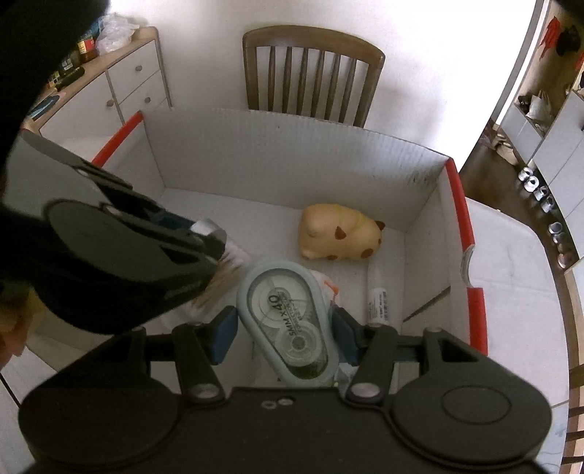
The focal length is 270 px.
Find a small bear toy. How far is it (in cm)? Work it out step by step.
Pixel: (331, 231)
Edge pixels: (298, 231), (381, 233)
Apparent size = √((381 - 298)² + (233 - 231)²) = 83 px
True size ≈ 7.1 cm
Depth = focal length · true size / apparent size = 270 · 7.1 / 83 = 23.1 cm
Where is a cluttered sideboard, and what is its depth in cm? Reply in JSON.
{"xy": [124, 81], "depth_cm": 61.3}
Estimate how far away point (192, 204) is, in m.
0.27
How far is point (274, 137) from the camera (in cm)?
20.6
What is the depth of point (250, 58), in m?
0.72
